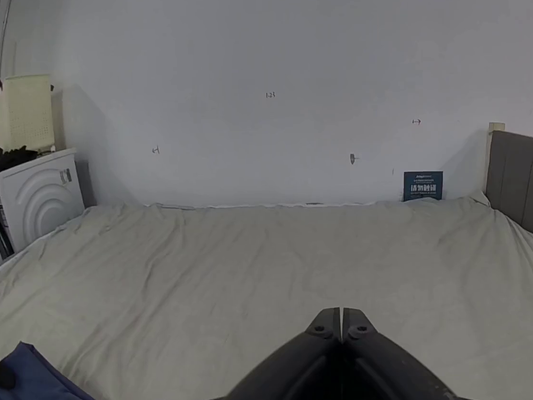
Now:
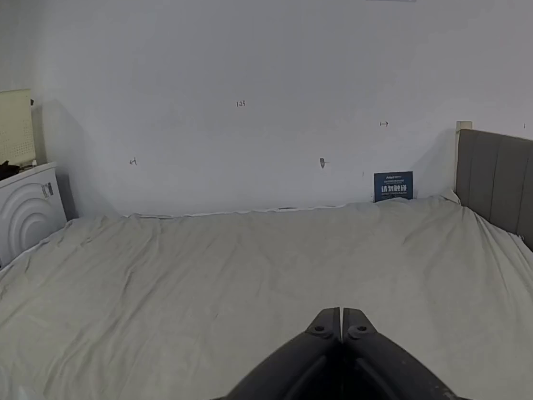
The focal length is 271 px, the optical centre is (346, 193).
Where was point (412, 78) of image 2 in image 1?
[446, 76]
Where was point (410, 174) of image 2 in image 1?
[440, 174]
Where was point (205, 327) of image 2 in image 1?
[233, 327]
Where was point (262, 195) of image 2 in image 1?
[289, 189]
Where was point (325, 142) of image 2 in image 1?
[355, 137]
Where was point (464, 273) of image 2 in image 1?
[501, 279]
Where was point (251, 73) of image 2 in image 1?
[282, 65]
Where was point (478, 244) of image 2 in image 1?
[513, 249]
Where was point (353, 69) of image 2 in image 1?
[386, 64]
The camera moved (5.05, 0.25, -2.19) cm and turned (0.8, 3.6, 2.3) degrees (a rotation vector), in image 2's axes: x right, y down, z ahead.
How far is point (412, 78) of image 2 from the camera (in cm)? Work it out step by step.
Match in image 1: (446, 76)
Lens distortion: too large to triangulate
Estimated depth ≈ 108.3 cm
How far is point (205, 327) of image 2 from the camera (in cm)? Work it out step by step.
Match in image 1: (233, 327)
Lens distortion: too large to triangulate
Estimated depth ≈ 44.7 cm
